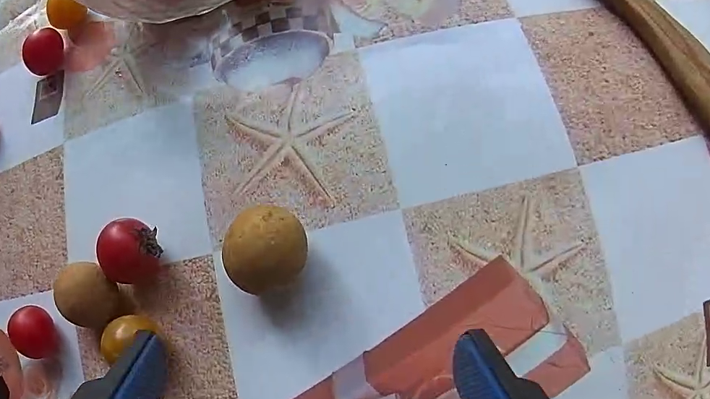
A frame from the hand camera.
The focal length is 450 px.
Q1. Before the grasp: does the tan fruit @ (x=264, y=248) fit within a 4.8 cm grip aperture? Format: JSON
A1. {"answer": true}

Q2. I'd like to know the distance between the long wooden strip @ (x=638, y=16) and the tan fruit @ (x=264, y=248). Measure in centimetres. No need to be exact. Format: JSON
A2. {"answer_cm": 17}

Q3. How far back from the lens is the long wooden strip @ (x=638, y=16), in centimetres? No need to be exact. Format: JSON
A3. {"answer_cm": 13}

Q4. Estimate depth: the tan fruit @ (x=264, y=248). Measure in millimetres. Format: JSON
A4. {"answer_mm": 126}

